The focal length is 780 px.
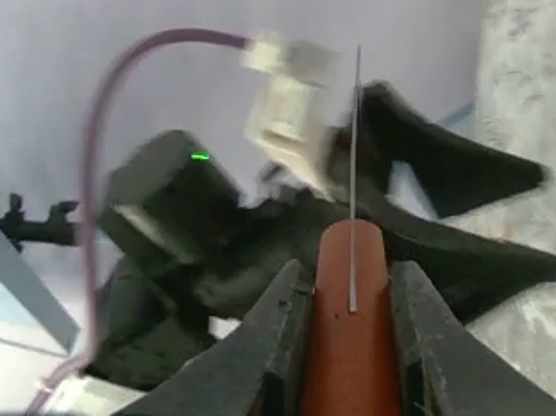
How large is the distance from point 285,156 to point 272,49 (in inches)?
2.25

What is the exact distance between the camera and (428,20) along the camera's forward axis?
2.700ft

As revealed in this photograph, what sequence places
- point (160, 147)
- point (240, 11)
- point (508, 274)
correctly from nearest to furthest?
point (508, 274)
point (160, 147)
point (240, 11)

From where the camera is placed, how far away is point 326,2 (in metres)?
0.816

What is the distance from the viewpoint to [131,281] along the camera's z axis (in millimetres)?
483

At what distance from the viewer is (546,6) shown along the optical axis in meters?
0.568

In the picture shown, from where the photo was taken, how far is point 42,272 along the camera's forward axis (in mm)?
877

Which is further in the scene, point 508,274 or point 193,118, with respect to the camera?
point 193,118

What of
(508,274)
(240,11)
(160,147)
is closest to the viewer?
(508,274)

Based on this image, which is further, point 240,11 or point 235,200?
point 240,11

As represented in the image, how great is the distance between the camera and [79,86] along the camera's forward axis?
2.816 feet

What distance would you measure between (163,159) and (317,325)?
0.311m

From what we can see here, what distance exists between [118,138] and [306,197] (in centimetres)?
48.5

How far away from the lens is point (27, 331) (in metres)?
0.807

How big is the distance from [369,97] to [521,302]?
27.1cm

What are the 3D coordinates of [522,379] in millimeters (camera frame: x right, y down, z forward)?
(27, 19, 84)

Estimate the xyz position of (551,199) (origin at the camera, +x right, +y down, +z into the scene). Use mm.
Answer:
(204, -7, 559)

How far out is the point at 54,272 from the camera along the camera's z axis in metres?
0.891

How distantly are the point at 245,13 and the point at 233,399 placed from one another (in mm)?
777

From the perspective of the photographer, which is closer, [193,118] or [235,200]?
[235,200]

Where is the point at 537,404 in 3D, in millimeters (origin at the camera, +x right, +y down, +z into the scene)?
(26, 19, 75)

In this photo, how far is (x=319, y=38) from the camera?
828 mm

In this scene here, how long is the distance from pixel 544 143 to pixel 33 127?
0.561 metres
